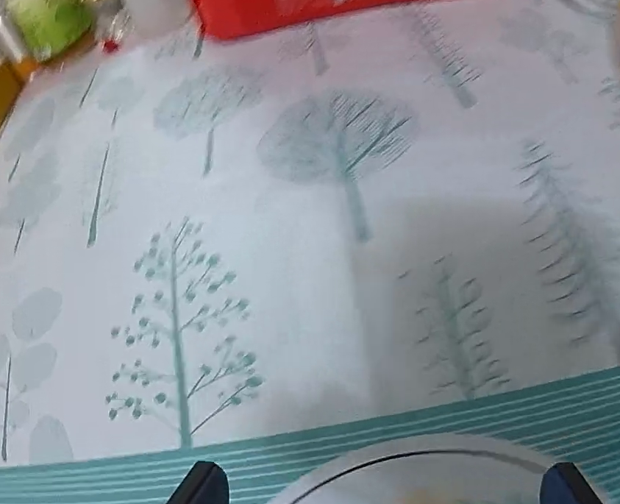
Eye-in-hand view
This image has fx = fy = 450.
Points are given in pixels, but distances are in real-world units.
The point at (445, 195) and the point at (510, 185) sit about 3.8 cm from each other.
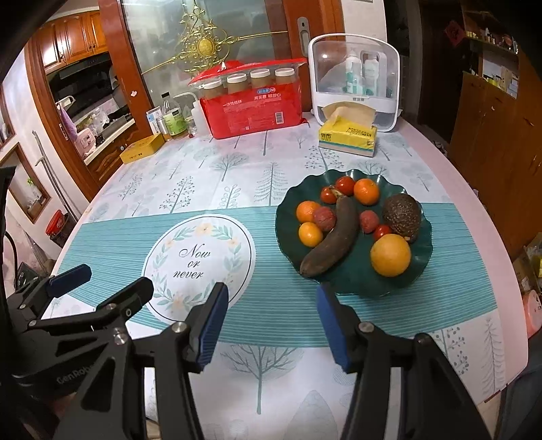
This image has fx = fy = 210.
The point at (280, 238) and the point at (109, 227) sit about 44.0 cm from each other.
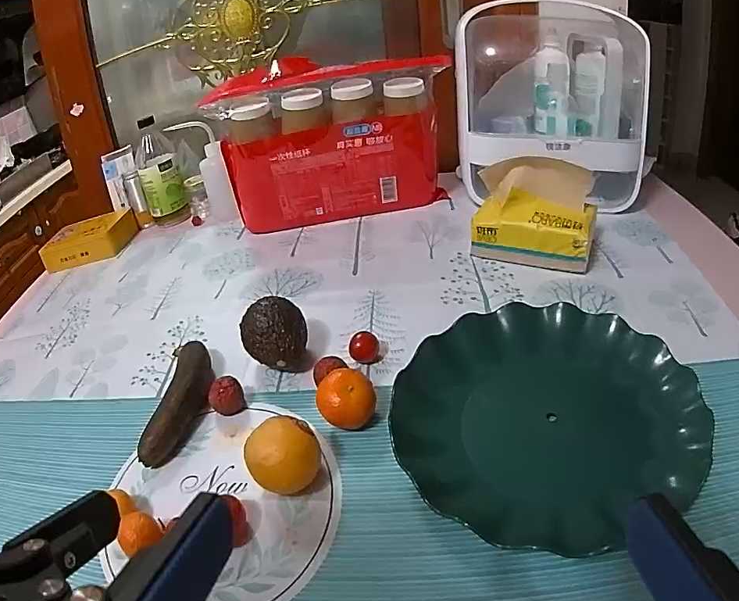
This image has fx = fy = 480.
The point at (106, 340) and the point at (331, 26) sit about 59.3 cm from each other.
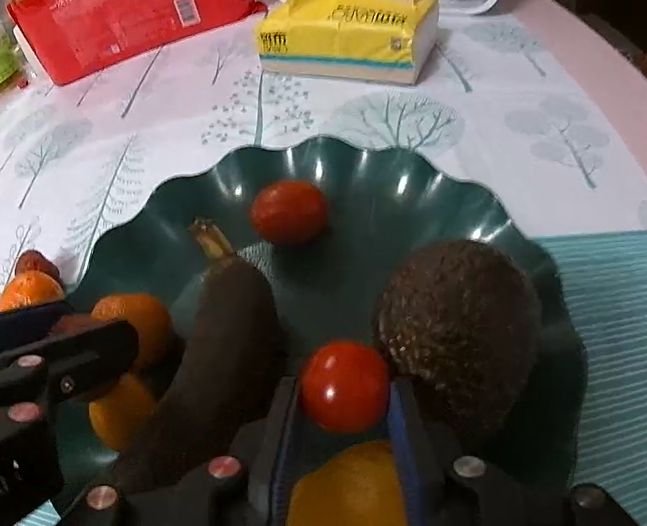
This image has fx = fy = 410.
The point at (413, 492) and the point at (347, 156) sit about 17.4 cm from each other.
